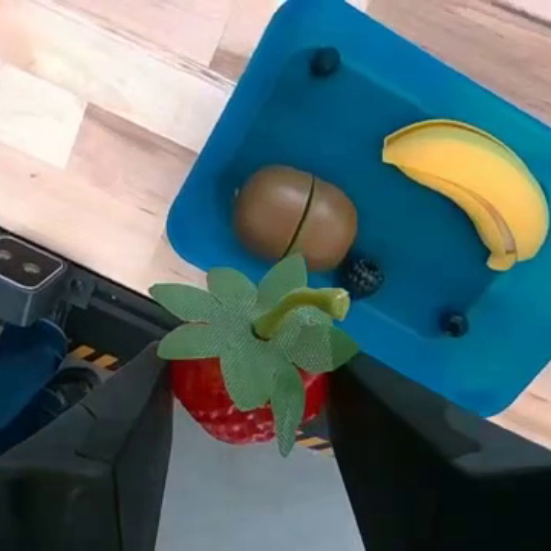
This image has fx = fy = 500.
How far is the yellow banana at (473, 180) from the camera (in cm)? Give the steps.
Actual size ≈ 8.6 cm
Edge pixels: (417, 124), (539, 247)
Size in the image = √((539 - 417)² + (247 - 124)²) = 173 px
Distance from the camera = focal length × actual size / size in the image = 500 × 8.6 / 173 = 24.9 cm
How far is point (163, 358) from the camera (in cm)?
9.4
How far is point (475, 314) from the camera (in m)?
0.283
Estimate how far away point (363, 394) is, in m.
0.081
